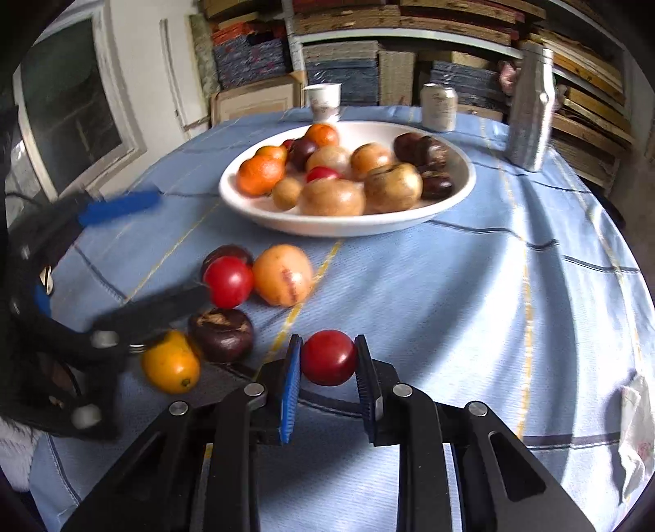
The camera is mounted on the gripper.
> what is distance of the paper cup at pixel column 323, row 102 to the camera
Measured from the camera, the paper cup at pixel column 323, row 102 is 40.0 cm away.
> How far into the scene is the point at column 172, row 212, counting from the camera?
Measured from the camera, the point at column 172, row 212 is 27.2 cm away.
> Estimate the distance that separates the point at column 182, row 182 and the white bowl at pixel column 450, row 204.
The straight-line distance between the point at column 182, row 182 and the white bowl at pixel column 450, row 204 is 38.1 cm.
> which one is more distant the pale orange fruit at pixel column 282, row 275 or the small red fruit at pixel column 329, row 358
Between the pale orange fruit at pixel column 282, row 275 and the small red fruit at pixel column 329, row 358, the more distant from the lens is the pale orange fruit.
> How much distance separates the camera from the white bowl at pixel column 450, row 204?
From the lens, the white bowl at pixel column 450, row 204 is about 15.6 cm away.
> How far is the yellow-orange fruit at pixel column 170, row 362 from where the picture was taken?
In this image, the depth of the yellow-orange fruit at pixel column 170, row 362 is roughly 10.7 cm.
